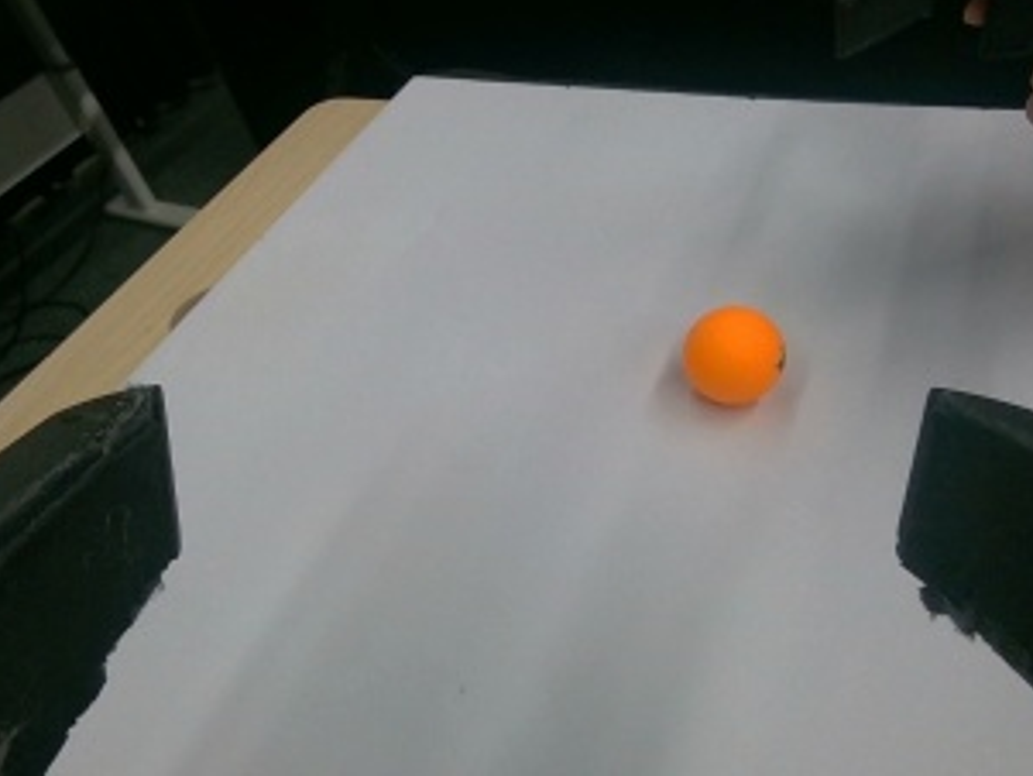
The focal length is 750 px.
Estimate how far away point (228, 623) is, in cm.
29.4
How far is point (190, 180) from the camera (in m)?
1.926
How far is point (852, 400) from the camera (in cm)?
30.7
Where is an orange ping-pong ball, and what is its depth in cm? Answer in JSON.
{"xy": [736, 338], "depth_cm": 29.2}
